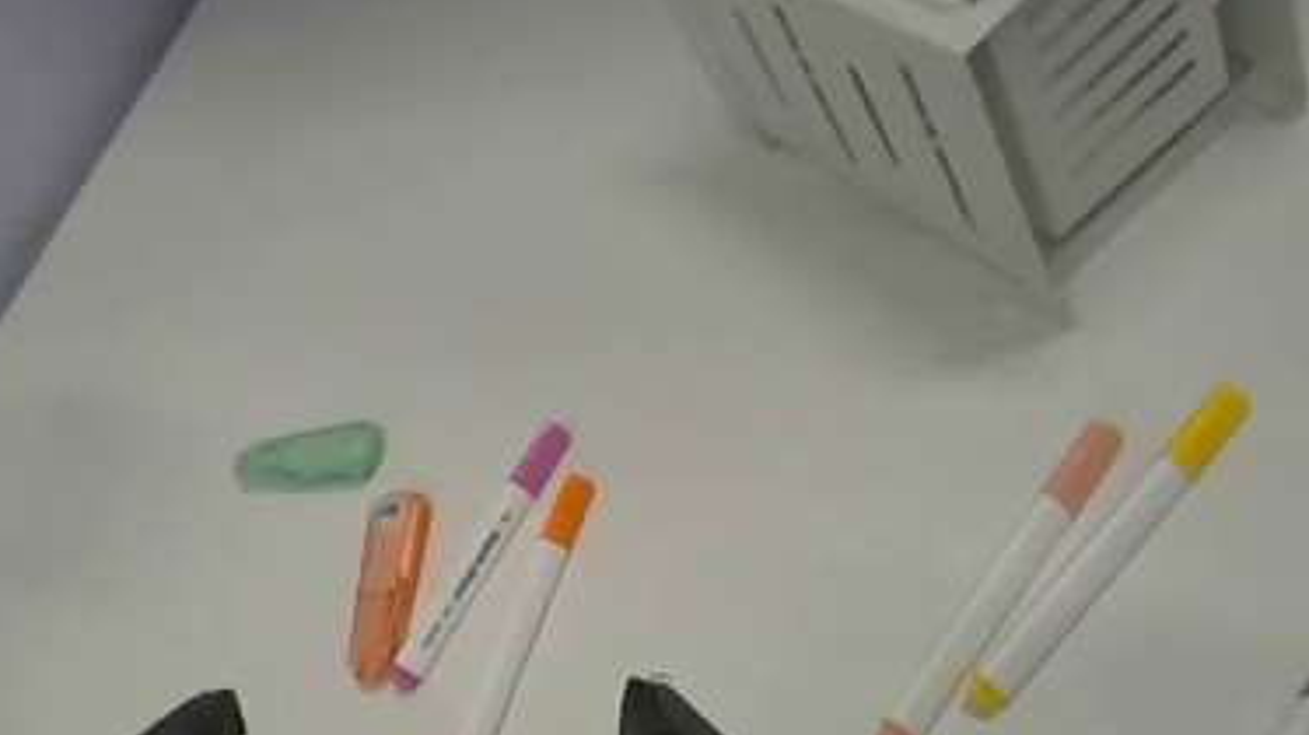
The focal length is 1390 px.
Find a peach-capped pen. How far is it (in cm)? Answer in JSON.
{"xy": [904, 729], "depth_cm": 41.7}
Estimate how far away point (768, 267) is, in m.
0.543
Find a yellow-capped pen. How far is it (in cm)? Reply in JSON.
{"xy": [1044, 624], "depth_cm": 40.5}
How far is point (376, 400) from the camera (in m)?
0.639
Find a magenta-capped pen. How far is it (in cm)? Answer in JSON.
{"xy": [547, 449], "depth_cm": 55.7}
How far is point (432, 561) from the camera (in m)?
0.568
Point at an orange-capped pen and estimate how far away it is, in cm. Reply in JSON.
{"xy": [561, 530], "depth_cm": 53.1}
